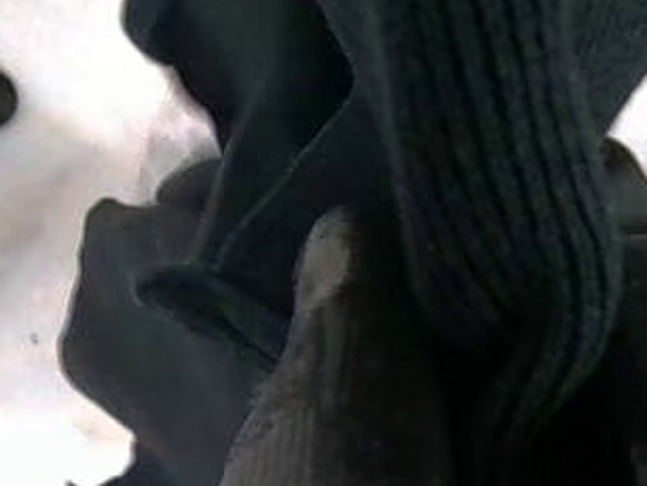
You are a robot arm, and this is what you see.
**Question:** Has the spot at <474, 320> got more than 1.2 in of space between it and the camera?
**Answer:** Yes

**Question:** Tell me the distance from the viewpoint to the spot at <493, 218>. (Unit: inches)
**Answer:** Approximately 2.4 in

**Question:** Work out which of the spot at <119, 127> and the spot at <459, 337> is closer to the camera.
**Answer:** The spot at <459, 337>

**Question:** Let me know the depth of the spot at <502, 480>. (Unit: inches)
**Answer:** Approximately 2.5 in

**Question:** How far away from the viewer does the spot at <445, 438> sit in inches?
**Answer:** Approximately 2.3 in

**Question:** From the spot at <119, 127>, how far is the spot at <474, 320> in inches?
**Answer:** Approximately 29.4 in

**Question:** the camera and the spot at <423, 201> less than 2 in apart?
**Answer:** No

